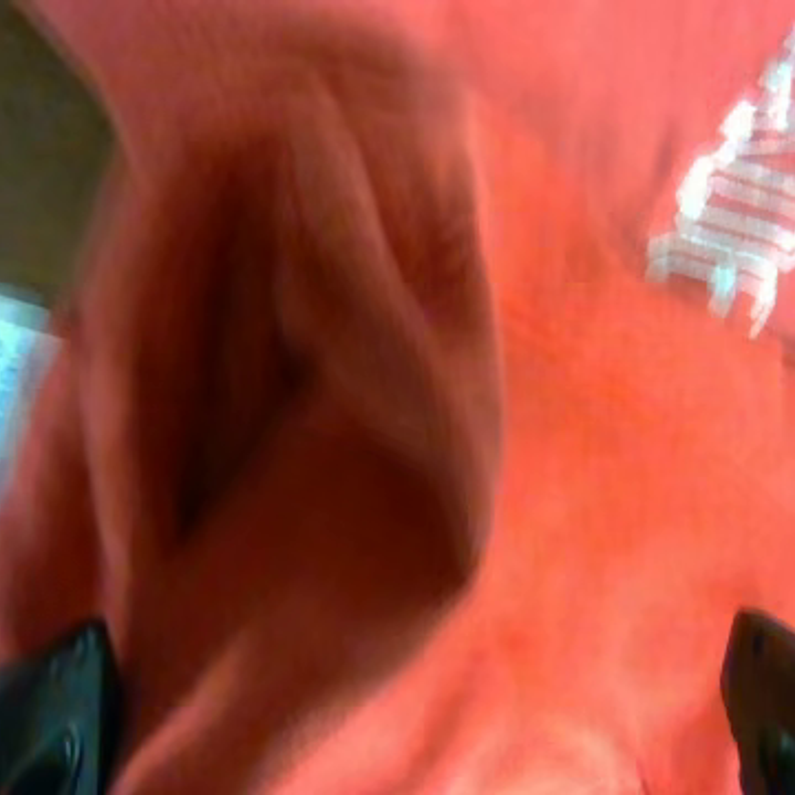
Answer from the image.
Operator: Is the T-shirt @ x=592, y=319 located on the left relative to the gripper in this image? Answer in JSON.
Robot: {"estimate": false}
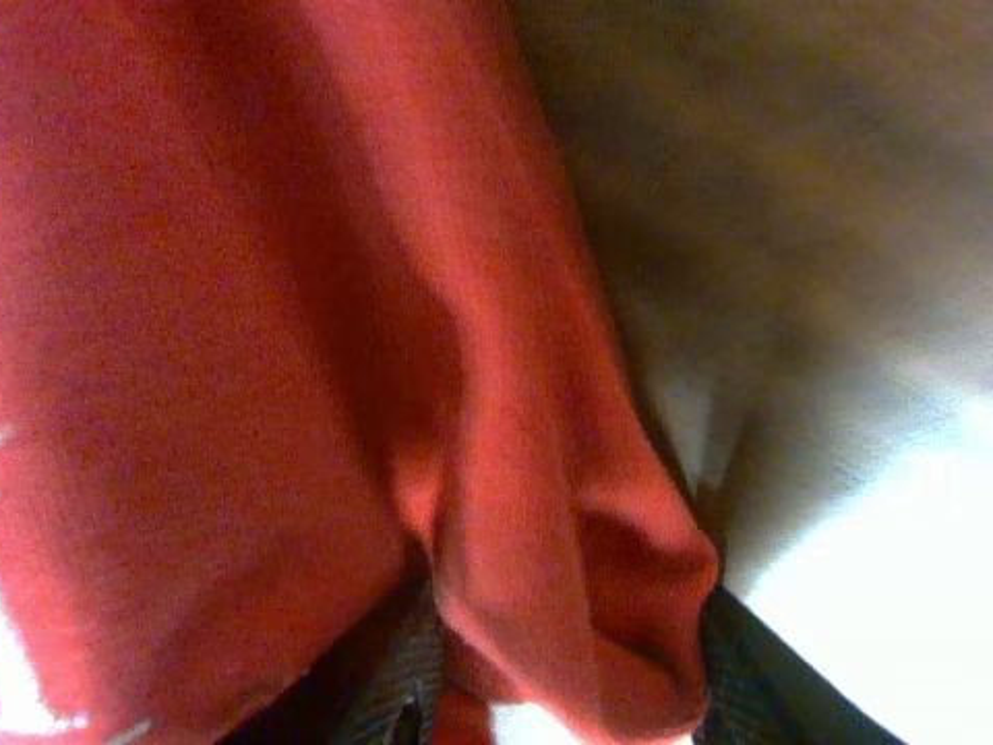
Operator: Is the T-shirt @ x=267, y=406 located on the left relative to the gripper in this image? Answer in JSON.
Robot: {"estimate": true}
